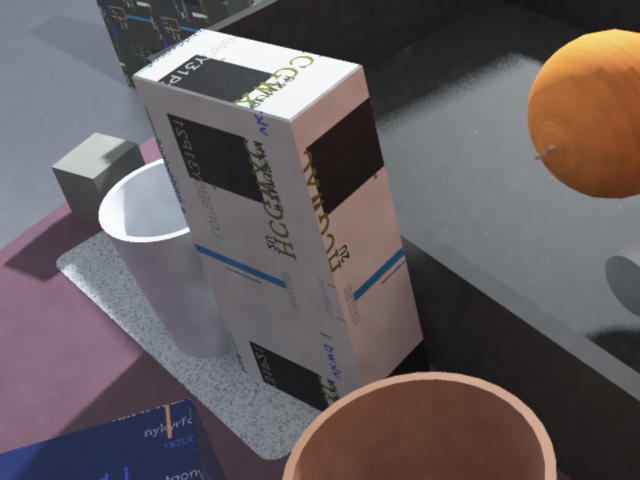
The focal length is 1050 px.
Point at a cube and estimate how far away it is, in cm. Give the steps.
Position in the image: (95, 172)
Edge pixels: (69, 204), (118, 139)
Size in the image = sqrt((118 - 69)**2 + (204 - 139)**2) = 81 px
Actual size ~ 5.0 cm
Distance from the camera = focal length * actual size / size in the image = 1050 * 5.0 / 81 = 64.8 cm
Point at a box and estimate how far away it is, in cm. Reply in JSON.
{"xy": [287, 211], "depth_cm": 38.4}
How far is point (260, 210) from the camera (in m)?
0.40
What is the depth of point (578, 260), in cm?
50.3
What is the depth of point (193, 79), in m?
0.39
